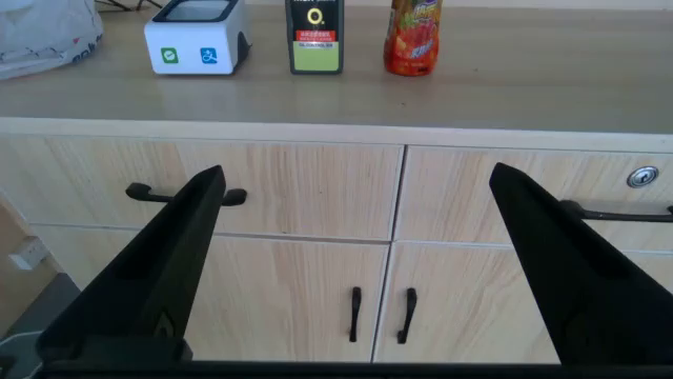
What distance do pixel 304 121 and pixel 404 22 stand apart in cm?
19.4

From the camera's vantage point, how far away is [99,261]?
0.381 meters

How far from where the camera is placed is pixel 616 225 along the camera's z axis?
322mm

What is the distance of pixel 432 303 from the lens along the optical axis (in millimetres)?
405

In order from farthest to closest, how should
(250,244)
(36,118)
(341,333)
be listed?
1. (341,333)
2. (250,244)
3. (36,118)

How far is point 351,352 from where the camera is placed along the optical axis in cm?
49.4

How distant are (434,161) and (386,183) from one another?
0.044 metres

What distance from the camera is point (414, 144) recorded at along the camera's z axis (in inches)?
10.55

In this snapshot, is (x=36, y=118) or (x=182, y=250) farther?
(x=36, y=118)

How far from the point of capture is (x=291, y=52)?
39.3cm

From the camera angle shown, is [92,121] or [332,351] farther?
[332,351]

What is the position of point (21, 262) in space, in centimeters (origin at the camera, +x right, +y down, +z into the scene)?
(-109.9, 26.0, 119.5)

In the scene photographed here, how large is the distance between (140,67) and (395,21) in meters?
0.314

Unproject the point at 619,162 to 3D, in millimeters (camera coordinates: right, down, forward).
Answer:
(233, -21, 278)

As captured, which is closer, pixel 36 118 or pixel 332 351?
pixel 36 118

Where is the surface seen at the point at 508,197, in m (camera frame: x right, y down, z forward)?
(0.055, 0.003, 0.109)

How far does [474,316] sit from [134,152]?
405 mm

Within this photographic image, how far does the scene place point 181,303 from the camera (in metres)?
0.087

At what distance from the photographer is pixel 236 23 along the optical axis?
0.414m

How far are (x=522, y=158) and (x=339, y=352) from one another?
370 mm

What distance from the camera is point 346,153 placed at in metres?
0.276

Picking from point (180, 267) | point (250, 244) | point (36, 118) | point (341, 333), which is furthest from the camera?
point (341, 333)

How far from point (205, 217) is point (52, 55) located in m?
0.456
